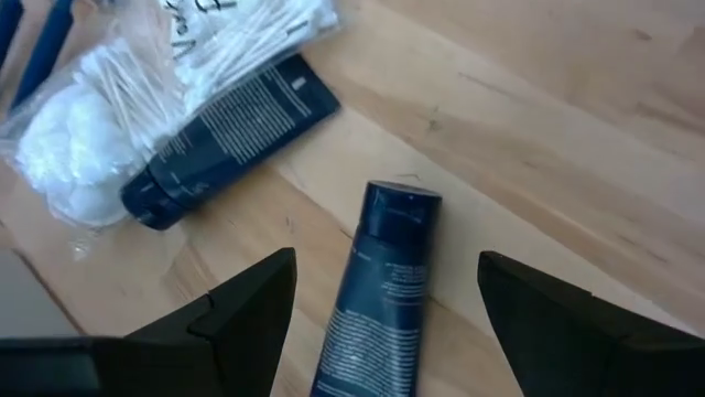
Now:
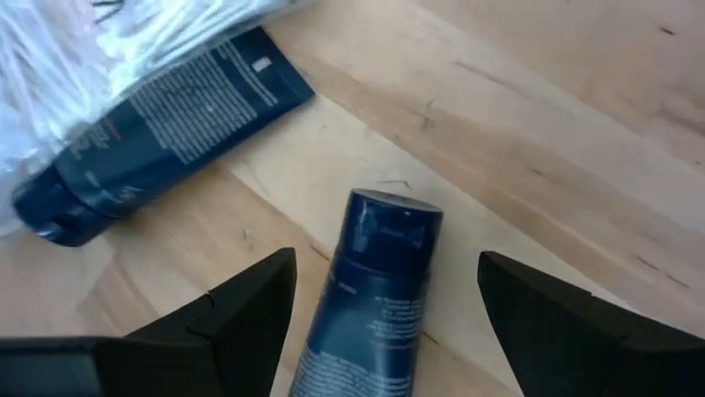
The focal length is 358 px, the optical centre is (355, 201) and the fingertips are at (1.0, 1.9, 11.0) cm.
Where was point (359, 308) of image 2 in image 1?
[374, 272]
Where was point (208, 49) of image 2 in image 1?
[257, 74]
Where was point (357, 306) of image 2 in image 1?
[372, 270]
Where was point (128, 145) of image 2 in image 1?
[199, 151]
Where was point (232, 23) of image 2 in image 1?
[276, 53]
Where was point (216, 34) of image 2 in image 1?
[263, 62]
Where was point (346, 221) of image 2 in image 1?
[364, 205]
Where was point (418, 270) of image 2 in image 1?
[420, 242]
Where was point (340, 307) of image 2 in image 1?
[360, 272]
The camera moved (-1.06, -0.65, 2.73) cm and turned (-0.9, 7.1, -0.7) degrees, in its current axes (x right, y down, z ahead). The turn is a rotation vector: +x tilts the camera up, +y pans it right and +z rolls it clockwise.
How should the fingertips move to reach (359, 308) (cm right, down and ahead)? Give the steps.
Match in image 1: (374, 272)
Lens distortion: small
Corrected for the turn = (374, 272) rotated by (0.9, -7.1, 0.7) degrees = (329, 266)
Shift in y = 266 - 308 = -42 px
Pixels from centre = 266 - 201 = 65 px
Depth = (focal length * move down - pixels from centre * move ahead) / shift = (358 * (-0.65) - 65 * 2.73) / (-42) = (-232.7 - 177.45) / (-42) = -410.15 / (-42) = 9.8 cm
Right of the camera = (x - centre x) * depth / focal length = (359 - 355) * 9.8 / 358 = 0.1 cm
Down from the camera = (y - centre y) * depth / focal length = (308 - 201) * 9.8 / 358 = 2.9 cm
Offset = (right, down, depth) - fingertips = (0.1, 2.9, 9.8) - (1.0, 1.9, 11.0) = (-0.9, 1.0, -1.2) cm
If I closed now, would that point be between the fingertips? yes
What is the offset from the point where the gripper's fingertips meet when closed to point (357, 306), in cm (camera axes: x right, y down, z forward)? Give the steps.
Match in image 1: (372, 270)
Lens distortion: small
Corrected for the turn = (372, 270) rotated by (0.9, -7.1, 0.7) degrees = (327, 264)
Shift in y = 264 - 306 = -42 px
Pixels from centre = 264 - 201 = 63 px
Depth = (focal length * move down - pixels from centre * move ahead) / shift = (358 * (-0.65) - 63 * 2.73) / (-42) = (-232.7 - 171.99) / (-42) = -404.69 / (-42) = 9.6 cm
Right of the camera = (x - centre x) * depth / focal length = (357 - 355) * 9.6 / 358 = 0.1 cm
Down from the camera = (y - centre y) * depth / focal length = (306 - 201) * 9.6 / 358 = 2.8 cm
Offset = (right, down, depth) - fingertips = (0.1, 2.8, 9.6) - (1.0, 1.9, 11.0) = (-0.9, 0.9, -1.4) cm
If I closed now, would that point be between the fingertips? yes
